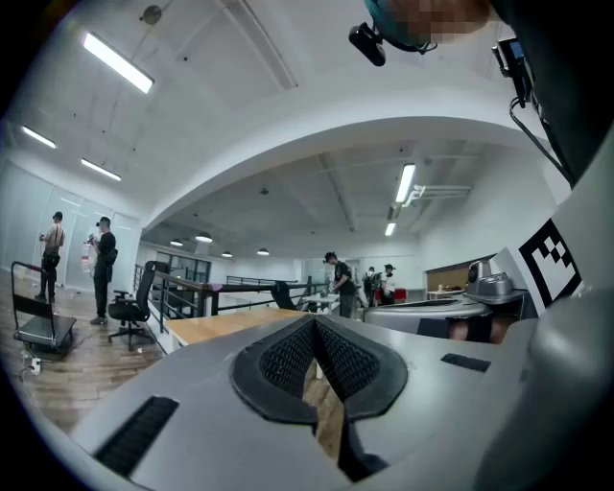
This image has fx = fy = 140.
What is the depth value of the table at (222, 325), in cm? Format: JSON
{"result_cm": 88.2}

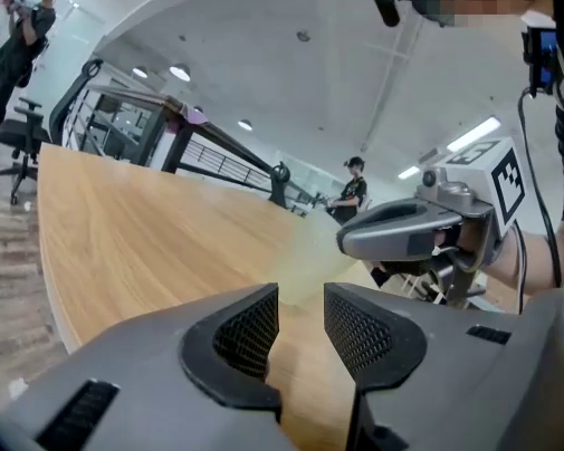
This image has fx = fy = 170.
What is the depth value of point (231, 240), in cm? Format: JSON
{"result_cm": 33.6}

